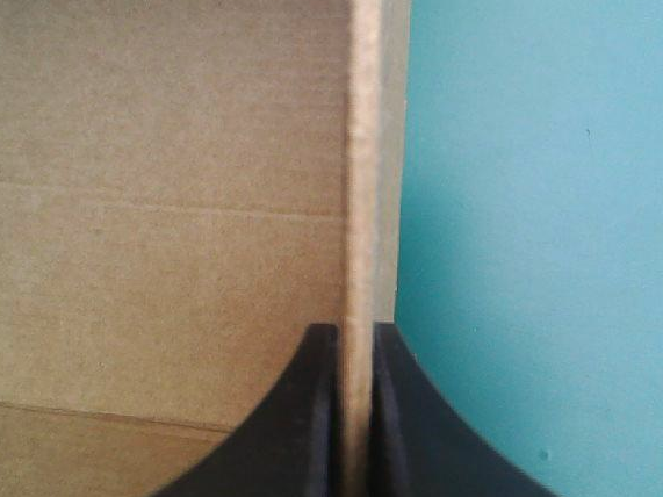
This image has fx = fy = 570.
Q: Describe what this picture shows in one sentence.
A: A close-up of a brown cardboard surface with an edge running down the middle, a plain blue-green surface on the right, and dark gripper fingers at the bottom.
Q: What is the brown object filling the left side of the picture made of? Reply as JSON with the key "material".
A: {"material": "cardboard"}
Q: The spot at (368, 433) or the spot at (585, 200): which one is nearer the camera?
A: The spot at (368, 433)
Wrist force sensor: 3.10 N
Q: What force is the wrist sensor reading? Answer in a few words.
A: 3.10 N
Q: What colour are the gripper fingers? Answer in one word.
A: Black
